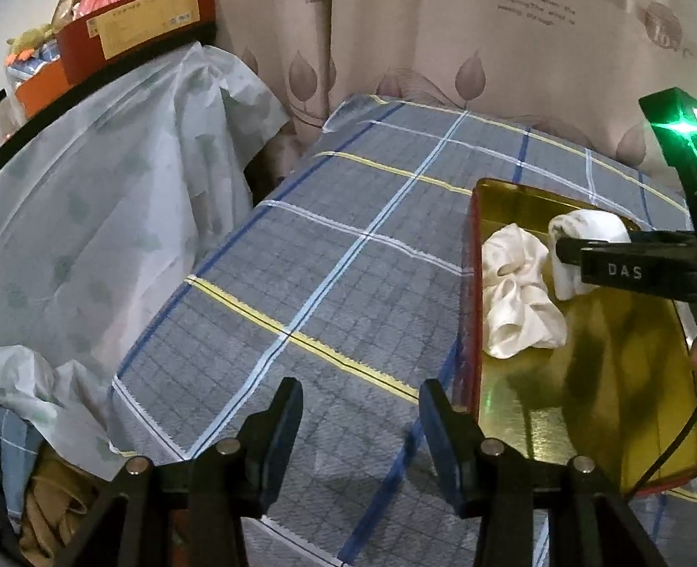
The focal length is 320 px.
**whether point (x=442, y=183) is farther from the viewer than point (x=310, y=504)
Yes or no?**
Yes

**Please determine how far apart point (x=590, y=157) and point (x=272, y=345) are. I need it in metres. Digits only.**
0.507

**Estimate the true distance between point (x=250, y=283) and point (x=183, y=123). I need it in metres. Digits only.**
0.516

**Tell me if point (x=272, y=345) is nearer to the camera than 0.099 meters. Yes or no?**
No

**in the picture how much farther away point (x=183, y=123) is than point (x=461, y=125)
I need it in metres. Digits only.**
0.127

